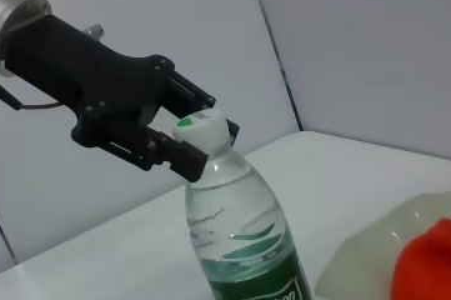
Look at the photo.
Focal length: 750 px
the white cap width (real): 1 inch
lens-to-white cap distance: 17 inches
